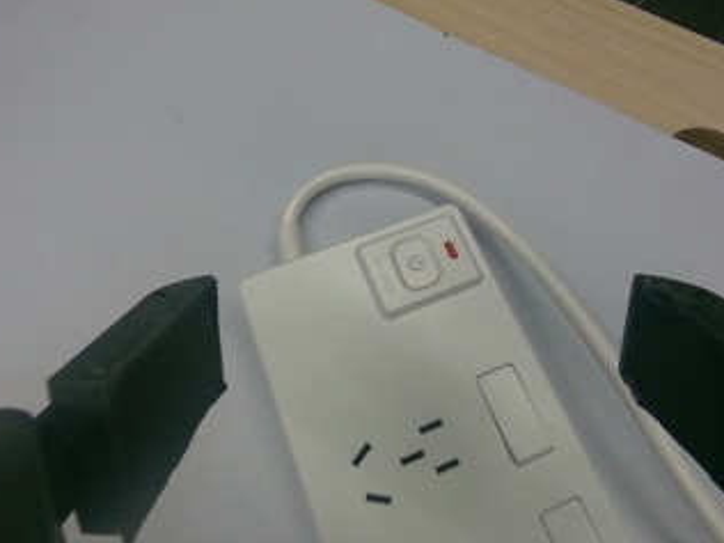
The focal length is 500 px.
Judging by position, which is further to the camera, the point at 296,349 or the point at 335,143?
the point at 335,143

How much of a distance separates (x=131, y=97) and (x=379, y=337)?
167mm

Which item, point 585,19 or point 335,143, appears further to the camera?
point 585,19

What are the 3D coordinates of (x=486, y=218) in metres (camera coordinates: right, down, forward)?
(0.049, -0.021, 0.196)

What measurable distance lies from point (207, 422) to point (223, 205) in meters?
0.09

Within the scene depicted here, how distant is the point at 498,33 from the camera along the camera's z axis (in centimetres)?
27.1

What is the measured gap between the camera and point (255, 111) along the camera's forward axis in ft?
0.76

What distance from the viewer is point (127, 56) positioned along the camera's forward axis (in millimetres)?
242

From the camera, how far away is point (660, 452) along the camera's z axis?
15.2 cm

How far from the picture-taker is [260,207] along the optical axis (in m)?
0.21

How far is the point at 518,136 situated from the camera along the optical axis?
224 millimetres

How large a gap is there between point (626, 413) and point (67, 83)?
0.28 metres

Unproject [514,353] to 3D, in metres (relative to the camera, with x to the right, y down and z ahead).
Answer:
(0.050, 0.027, 0.163)

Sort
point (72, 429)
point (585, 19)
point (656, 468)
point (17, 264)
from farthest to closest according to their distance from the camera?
point (585, 19) → point (17, 264) → point (656, 468) → point (72, 429)

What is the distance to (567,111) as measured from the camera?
0.23 m

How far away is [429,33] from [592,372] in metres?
0.18

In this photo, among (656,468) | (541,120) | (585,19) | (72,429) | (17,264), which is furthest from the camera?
(585,19)

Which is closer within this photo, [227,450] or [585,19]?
[227,450]

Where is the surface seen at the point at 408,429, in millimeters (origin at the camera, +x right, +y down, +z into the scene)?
(15, 49, 156)

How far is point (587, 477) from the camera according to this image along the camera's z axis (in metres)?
0.15

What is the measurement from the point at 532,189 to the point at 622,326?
0.07m

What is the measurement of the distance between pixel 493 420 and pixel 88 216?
7.09 inches

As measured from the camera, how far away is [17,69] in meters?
0.24
